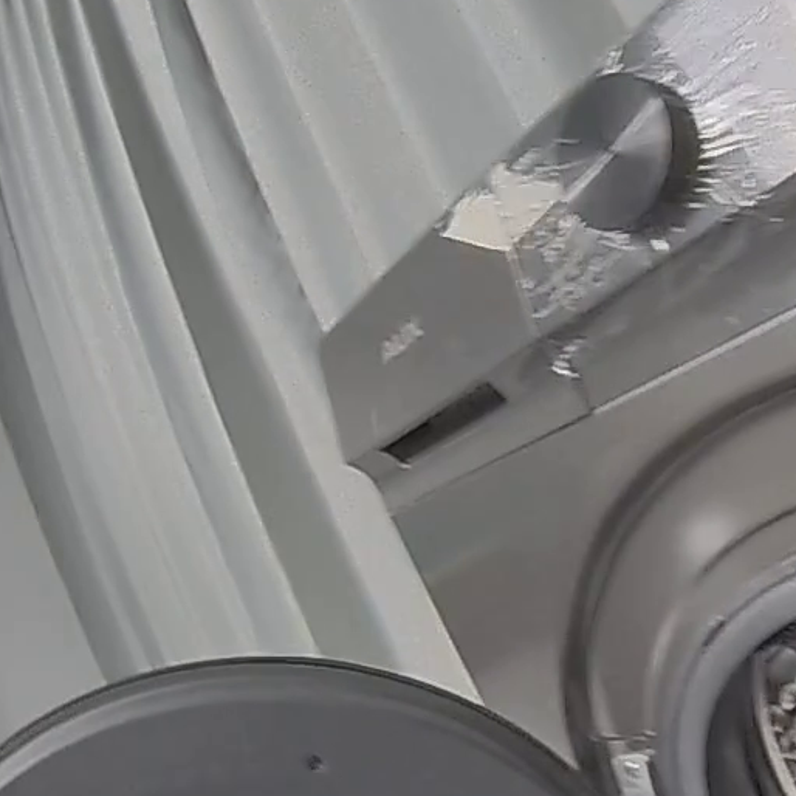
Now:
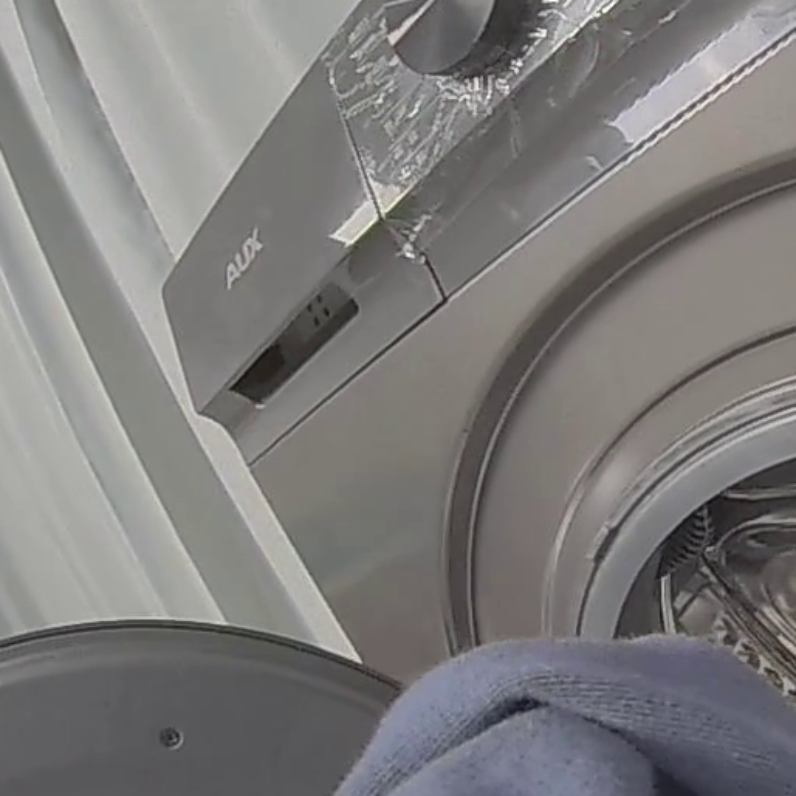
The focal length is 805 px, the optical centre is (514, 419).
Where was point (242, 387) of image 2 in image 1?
[391, 450]
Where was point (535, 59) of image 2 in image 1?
[691, 229]
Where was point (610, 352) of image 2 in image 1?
[734, 476]
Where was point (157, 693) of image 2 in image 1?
[308, 725]
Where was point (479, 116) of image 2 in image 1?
[636, 267]
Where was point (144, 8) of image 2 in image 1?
[282, 23]
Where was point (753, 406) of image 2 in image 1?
out of view
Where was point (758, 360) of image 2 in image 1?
out of view
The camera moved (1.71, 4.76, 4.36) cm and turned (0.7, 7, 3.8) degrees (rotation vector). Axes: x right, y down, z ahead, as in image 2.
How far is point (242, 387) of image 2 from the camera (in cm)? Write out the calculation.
Same point in image 1: (391, 450)
Lens distortion: small
With the camera's turn undone = (391, 450) rotated by (-0.7, -7, -3.8) degrees = (291, 472)
Shift in y = 472 - 387 = 85 px
Pixels from centre = 472 - 419 = 53 px
Depth = (focal length * move down - pixels from centre * move ahead) / shift = (805 * 4.76 - 53 * 4.36) / 85 = (3831.8 - 231.08) / 85 = 3600.72 / 85 = 42.4 cm
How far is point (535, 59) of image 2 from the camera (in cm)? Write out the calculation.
Same point in image 1: (691, 229)
Lens distortion: too large to triangulate
Depth ≈ 24.4 cm
